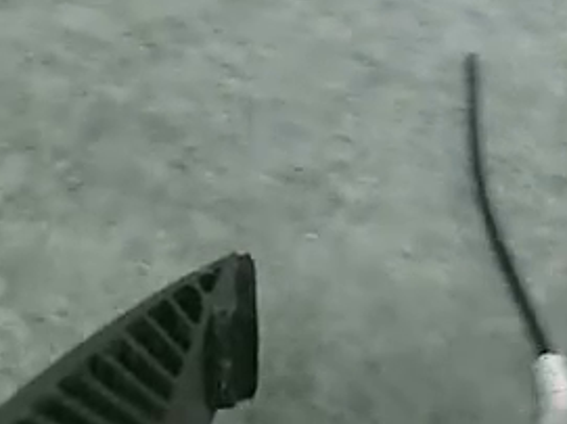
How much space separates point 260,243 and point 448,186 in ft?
0.230

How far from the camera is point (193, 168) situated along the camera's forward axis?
27.8 cm

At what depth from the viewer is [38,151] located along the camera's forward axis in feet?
0.873

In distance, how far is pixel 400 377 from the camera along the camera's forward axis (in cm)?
26.3

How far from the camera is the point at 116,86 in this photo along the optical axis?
28.5 centimetres

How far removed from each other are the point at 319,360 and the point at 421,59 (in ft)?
0.405

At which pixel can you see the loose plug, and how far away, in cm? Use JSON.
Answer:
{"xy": [557, 395], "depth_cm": 27.4}

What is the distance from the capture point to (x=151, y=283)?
256 mm

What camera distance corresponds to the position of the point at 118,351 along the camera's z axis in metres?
0.109

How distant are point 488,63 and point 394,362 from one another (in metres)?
0.130

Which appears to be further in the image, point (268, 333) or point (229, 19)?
point (229, 19)

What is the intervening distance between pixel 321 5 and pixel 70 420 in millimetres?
250

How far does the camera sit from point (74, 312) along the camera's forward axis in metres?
0.246

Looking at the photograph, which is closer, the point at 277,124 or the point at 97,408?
the point at 97,408

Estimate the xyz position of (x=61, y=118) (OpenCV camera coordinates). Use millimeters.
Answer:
(-64, -27, 274)

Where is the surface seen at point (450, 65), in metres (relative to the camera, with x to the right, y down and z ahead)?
(0.060, -0.052, 0.334)

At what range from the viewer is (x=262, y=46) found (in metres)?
0.310

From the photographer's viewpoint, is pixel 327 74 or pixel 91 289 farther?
pixel 327 74
